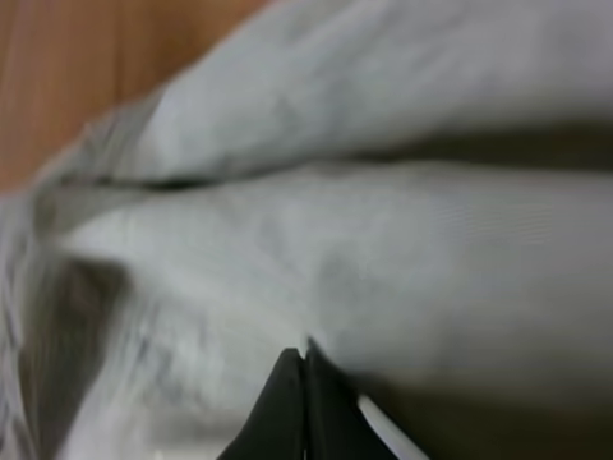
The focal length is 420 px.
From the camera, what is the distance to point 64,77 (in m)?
0.323

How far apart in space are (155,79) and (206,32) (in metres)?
0.044

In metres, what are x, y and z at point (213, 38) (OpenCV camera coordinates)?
(-0.037, -0.076, 0.163)

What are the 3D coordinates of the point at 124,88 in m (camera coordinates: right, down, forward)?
(-0.100, -0.078, 0.226)

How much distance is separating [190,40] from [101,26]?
0.138 meters

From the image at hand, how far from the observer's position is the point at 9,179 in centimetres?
44.4

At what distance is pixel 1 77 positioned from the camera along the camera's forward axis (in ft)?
1.918

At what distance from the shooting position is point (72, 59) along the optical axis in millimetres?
314

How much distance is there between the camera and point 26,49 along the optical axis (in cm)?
47.5

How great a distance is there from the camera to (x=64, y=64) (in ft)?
1.078

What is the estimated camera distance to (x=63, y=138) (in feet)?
1.000

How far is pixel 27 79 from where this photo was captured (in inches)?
17.47

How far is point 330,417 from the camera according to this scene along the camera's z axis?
63mm

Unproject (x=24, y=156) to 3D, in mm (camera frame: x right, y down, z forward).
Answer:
(-274, -71, 397)
